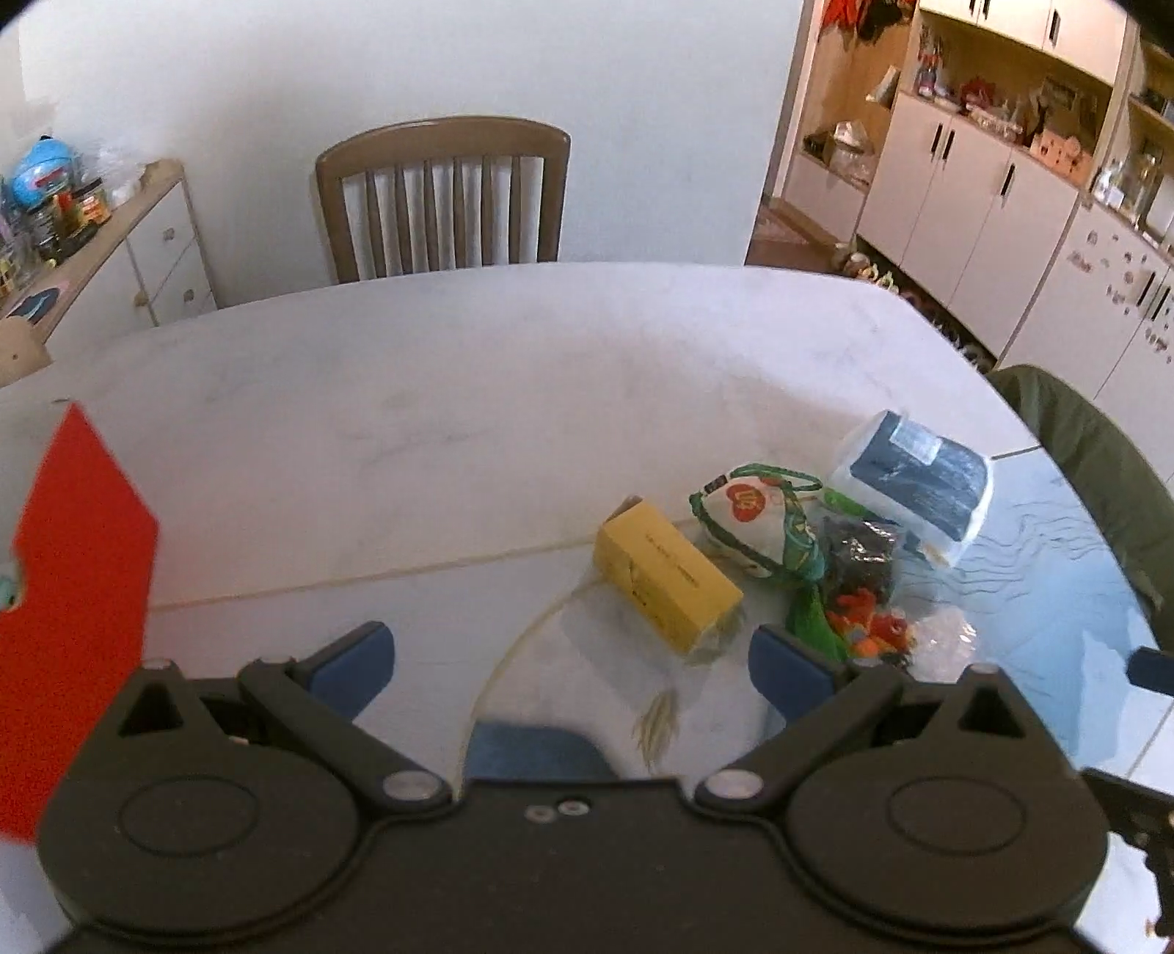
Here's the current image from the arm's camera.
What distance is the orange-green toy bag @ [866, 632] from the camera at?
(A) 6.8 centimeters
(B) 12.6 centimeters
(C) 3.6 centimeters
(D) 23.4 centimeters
D
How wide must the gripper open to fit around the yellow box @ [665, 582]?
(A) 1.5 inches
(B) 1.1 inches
A
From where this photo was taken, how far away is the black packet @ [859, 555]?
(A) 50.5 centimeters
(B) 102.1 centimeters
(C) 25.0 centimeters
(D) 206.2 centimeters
C
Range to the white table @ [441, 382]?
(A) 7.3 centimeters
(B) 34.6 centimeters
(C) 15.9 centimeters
B
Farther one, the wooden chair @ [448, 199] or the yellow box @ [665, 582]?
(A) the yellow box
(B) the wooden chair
B
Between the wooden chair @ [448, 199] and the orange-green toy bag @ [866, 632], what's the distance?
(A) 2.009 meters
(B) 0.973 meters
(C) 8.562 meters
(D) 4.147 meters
B
